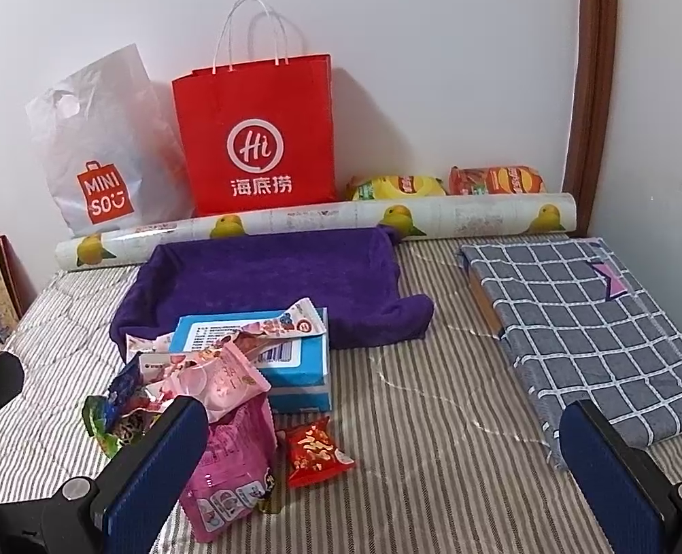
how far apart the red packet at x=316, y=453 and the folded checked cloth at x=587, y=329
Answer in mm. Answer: 320 mm.
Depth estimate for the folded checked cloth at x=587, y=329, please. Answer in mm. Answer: 408 mm.
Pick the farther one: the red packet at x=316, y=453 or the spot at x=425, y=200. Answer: The spot at x=425, y=200.
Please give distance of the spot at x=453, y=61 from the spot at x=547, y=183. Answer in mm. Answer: 319 mm.
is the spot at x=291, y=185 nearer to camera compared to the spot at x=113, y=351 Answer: No.
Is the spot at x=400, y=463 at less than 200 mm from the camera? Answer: No.
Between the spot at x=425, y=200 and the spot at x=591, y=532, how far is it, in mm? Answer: 490 mm.
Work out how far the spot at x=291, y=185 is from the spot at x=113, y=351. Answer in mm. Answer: 351 mm.
